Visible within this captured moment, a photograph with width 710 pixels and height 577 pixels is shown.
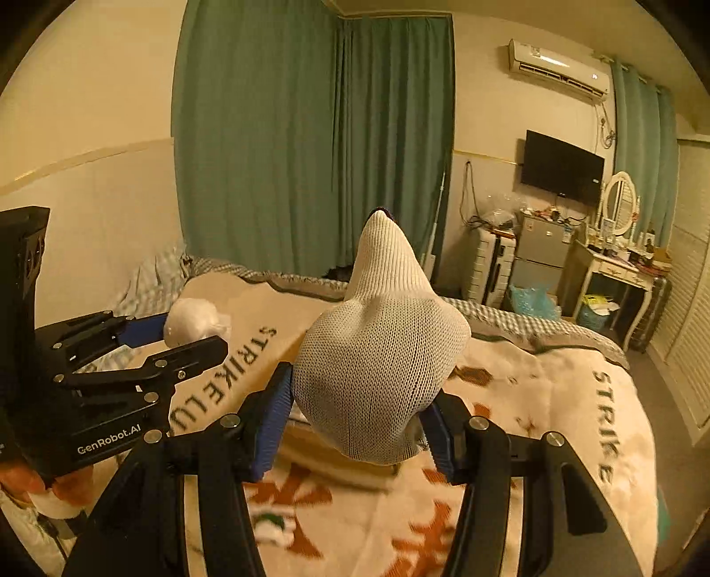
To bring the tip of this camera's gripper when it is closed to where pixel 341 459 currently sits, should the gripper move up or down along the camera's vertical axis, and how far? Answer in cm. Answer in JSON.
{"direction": "down", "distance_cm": 14.5}

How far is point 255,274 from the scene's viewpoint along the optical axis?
81.6 centimetres

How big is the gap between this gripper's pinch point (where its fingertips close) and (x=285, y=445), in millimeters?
248

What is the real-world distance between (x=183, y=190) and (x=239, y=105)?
0.501 metres

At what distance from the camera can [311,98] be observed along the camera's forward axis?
1.466 m

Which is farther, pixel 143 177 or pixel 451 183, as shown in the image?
pixel 451 183

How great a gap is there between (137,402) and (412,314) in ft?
0.392

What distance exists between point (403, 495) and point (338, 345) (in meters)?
0.321

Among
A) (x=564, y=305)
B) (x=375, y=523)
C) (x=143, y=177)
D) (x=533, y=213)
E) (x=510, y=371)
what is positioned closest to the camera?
(x=375, y=523)

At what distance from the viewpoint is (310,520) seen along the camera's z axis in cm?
26.4

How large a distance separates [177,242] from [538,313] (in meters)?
1.780

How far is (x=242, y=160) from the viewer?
1125 mm

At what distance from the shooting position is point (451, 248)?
2.092 m

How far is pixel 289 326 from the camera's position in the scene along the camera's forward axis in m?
0.605

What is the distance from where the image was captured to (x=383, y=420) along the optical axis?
0.091 metres

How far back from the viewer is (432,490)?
296 millimetres

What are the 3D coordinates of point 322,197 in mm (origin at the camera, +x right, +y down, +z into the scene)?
(-245, -759, 1974)

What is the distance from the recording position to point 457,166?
180.9 centimetres

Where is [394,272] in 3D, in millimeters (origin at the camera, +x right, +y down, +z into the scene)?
(18, -12, 123)

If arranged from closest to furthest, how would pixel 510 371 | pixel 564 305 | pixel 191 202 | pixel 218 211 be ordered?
pixel 510 371 < pixel 191 202 < pixel 218 211 < pixel 564 305

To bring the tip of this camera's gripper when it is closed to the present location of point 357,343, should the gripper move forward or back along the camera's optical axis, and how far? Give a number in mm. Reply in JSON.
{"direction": "back", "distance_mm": 28}

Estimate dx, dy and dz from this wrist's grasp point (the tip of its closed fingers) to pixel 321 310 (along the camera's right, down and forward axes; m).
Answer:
(-0.080, -0.006, 0.528)

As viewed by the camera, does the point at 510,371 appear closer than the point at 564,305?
Yes

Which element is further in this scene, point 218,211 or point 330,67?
point 330,67

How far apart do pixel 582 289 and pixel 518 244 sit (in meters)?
0.626

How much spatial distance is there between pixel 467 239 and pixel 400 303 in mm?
2138

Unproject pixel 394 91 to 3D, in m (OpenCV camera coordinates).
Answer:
(0.313, -1.636, 1.700)
